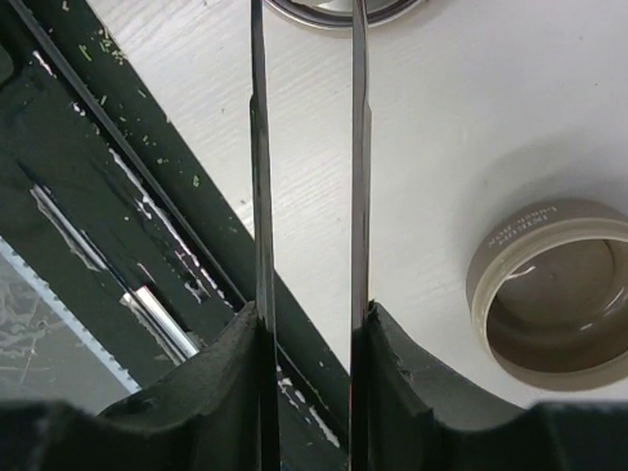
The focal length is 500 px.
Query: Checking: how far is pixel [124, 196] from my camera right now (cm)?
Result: Roughly 33.7 centimeters
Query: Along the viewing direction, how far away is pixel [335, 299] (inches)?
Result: Roughly 14.0 inches
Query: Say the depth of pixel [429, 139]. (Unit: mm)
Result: Roughly 301 millimeters
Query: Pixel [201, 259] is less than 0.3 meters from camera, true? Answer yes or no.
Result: No
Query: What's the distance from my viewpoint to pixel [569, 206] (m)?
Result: Roughly 0.288 meters
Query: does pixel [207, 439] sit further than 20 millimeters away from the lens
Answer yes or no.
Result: Yes
